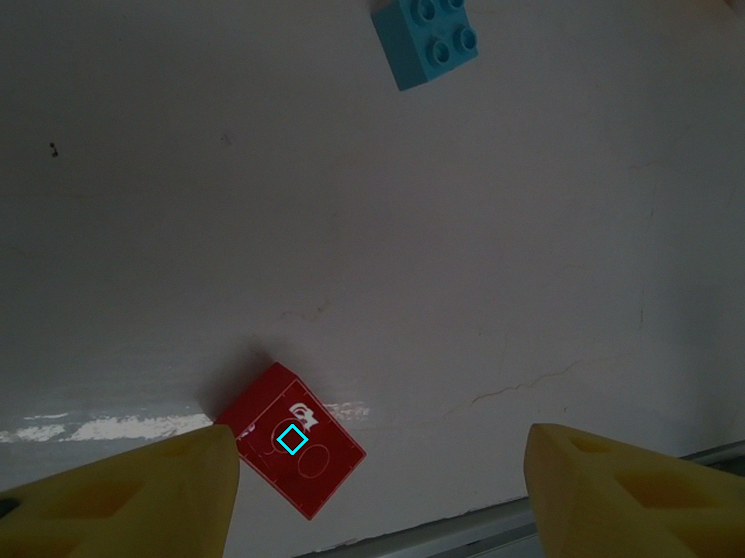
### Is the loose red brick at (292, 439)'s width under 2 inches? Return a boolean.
True

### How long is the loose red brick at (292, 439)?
2.0 inches, roughly.

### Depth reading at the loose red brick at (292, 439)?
Estimated at 6.3 inches.

